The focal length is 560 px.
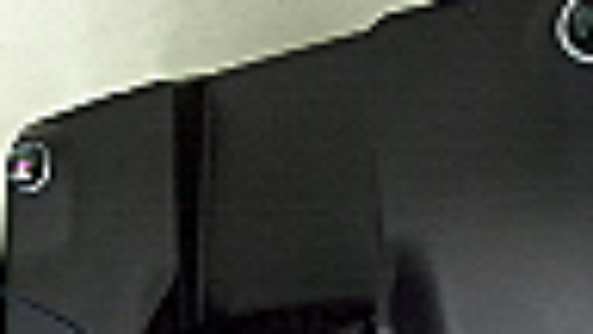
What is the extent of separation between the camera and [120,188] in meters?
0.54

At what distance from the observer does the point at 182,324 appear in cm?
48.5

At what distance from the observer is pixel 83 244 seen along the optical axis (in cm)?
55.2

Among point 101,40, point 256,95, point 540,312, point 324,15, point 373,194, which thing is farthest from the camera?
point 101,40

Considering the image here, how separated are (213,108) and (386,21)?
206 millimetres

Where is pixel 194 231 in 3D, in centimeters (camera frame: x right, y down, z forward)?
(-9.1, 5.9, 51.7)

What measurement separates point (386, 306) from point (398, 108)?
5.72 inches

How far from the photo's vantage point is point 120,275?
52.3 cm

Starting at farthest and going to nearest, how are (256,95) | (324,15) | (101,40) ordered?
1. (101,40)
2. (324,15)
3. (256,95)

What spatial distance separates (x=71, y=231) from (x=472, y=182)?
1.274 ft

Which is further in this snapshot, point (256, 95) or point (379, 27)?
point (256, 95)

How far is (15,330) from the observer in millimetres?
580

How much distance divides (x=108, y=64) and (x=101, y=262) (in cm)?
48.1

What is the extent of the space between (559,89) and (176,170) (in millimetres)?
330

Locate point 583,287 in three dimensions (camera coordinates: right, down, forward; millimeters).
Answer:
(189, 79, 355)

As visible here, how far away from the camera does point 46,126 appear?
595 millimetres

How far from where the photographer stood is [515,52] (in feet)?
1.26

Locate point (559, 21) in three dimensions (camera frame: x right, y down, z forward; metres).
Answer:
(0.181, -0.101, 0.371)

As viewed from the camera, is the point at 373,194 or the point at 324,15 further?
the point at 324,15

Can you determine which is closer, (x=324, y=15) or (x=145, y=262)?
(x=145, y=262)

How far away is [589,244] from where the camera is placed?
0.36m

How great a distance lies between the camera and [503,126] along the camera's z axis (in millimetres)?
384

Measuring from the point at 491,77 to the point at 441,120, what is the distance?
0.05 metres
